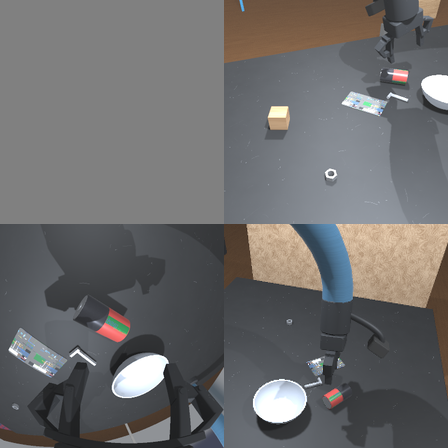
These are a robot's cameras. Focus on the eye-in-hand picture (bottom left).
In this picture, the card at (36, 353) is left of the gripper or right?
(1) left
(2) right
1

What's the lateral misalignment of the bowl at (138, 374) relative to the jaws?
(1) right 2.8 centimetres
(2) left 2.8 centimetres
1

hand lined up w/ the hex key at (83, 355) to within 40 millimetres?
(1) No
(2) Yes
1

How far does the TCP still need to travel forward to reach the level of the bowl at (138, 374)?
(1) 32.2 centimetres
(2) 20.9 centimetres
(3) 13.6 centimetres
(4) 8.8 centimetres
4

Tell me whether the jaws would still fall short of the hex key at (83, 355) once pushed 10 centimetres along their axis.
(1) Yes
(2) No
2

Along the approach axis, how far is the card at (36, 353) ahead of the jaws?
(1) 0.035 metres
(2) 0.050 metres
1

